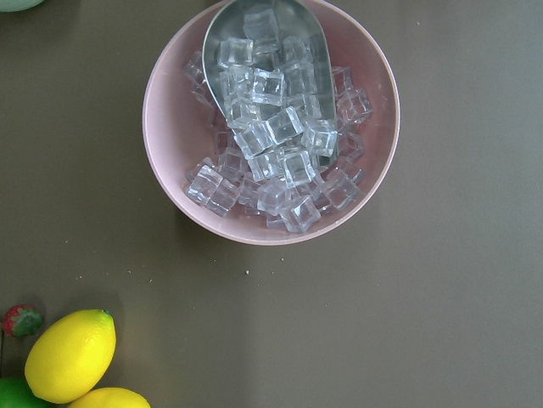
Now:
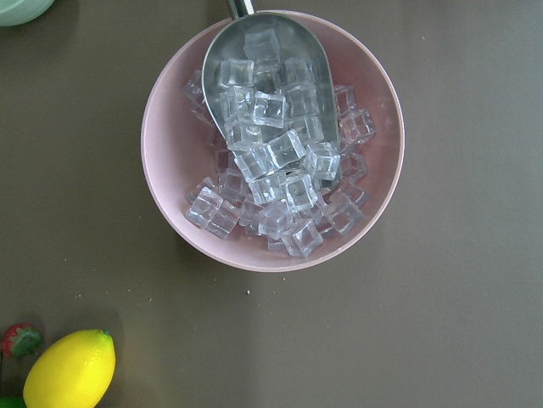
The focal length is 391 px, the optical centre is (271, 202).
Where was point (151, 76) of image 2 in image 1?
[151, 61]
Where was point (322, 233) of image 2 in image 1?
[320, 210]
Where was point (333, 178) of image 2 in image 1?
[330, 154]
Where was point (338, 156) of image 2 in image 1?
[335, 132]
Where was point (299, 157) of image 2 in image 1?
[298, 133]
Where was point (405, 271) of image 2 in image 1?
[401, 251]
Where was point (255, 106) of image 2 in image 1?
[254, 83]
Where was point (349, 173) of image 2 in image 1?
[347, 153]
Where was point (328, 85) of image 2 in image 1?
[326, 64]
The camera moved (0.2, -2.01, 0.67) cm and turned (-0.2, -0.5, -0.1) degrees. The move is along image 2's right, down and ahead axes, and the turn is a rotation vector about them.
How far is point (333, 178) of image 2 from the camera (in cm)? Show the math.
Same point in image 1: (330, 154)
Lens distortion: small
With the camera's turn undone = (330, 154) rotated by (0.2, 0.5, 0.1) degrees = (334, 153)
Disparity in y = 153 - 178 = -25 px
Pixels from centre = 153 - 202 = -49 px
Depth = (focal length * move down - pixels from centre * move ahead) / disparity = (391 * (-2.01) - (-49) * 0.67) / (-25) = (-785.91 - (-32.83)) / (-25) = -753.08 / (-25) = 30.1 cm
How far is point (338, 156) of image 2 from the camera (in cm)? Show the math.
Same point in image 1: (335, 132)
Lens distortion: small
With the camera's turn undone = (335, 132) rotated by (0.2, 0.5, 0.1) degrees = (339, 131)
Disparity in y = 131 - 156 = -25 px
Pixels from centre = 131 - 202 = -71 px
Depth = (focal length * move down - pixels from centre * move ahead) / disparity = (391 * (-2.01) - (-71) * 0.67) / (-25) = (-785.91 - (-47.57)) / (-25) = -738.34 / (-25) = 29.5 cm
